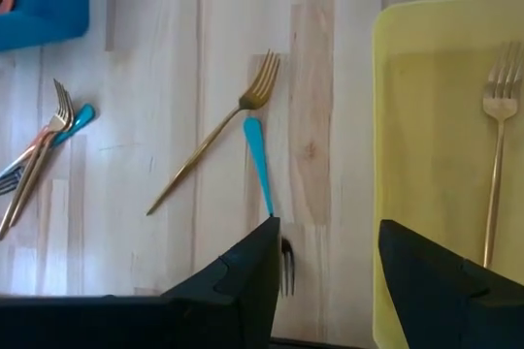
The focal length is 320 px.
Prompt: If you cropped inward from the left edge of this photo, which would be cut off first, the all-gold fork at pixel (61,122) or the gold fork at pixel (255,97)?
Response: the all-gold fork

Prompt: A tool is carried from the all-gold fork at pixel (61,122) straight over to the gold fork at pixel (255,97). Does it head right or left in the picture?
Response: right

